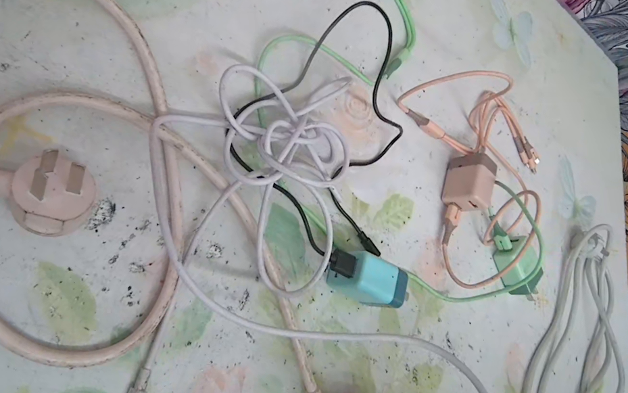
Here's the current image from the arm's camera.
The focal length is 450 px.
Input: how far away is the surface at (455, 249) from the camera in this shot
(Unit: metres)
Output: 0.444
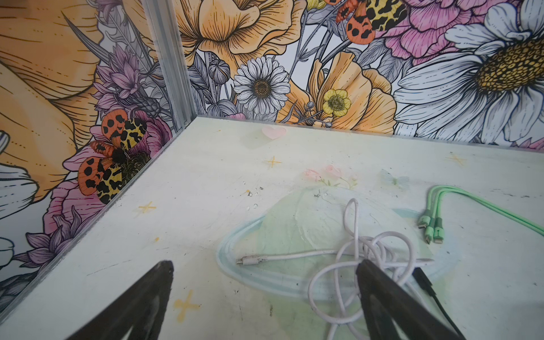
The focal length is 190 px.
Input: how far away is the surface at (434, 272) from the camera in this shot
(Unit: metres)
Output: 0.200
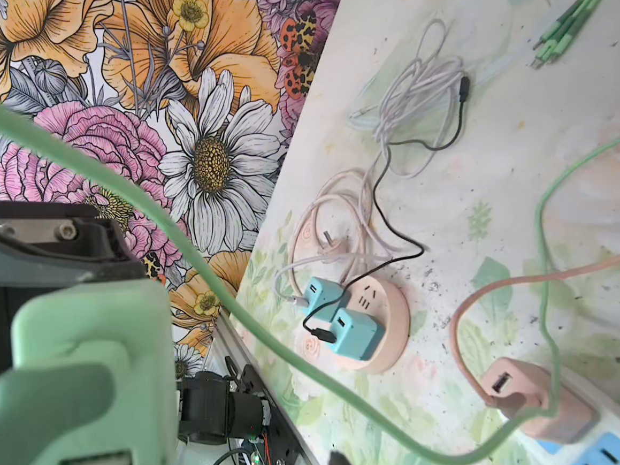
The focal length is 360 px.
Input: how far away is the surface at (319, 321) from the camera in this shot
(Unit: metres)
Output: 0.488
